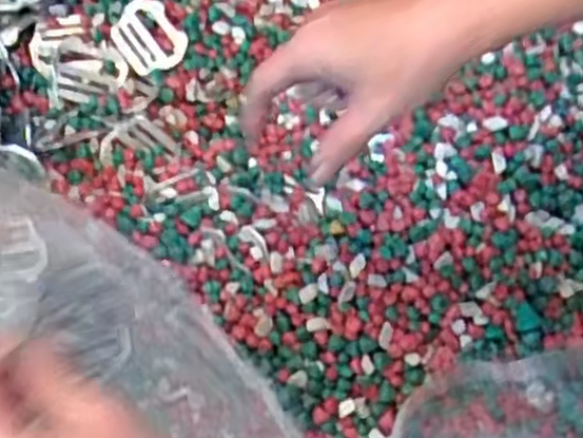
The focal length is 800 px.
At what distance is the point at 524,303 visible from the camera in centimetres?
58.6

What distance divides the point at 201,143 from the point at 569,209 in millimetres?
286

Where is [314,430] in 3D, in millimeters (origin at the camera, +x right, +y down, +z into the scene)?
(16, 149, 574)

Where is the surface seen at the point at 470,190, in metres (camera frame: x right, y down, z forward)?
(0.128, -0.021, 0.582)

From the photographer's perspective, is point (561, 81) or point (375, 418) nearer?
point (375, 418)

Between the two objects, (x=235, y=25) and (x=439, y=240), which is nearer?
(x=439, y=240)

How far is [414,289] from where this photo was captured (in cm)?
56.1

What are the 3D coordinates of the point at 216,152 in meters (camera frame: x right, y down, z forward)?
(-0.059, -0.053, 0.631)

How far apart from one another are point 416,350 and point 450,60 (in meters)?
0.244

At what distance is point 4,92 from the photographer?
2.013 feet

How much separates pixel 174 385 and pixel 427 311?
187 mm

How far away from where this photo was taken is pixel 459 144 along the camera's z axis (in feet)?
1.959

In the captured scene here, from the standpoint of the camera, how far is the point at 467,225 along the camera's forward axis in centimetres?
57.6

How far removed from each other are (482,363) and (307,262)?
139mm

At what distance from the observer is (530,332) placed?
0.583m

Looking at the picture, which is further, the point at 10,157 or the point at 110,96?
the point at 110,96

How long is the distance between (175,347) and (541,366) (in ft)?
0.844

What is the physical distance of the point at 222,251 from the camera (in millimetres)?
581

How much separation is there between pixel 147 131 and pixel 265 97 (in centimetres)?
21.4

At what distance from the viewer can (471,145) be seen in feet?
1.956

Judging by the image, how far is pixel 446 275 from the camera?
1.855ft
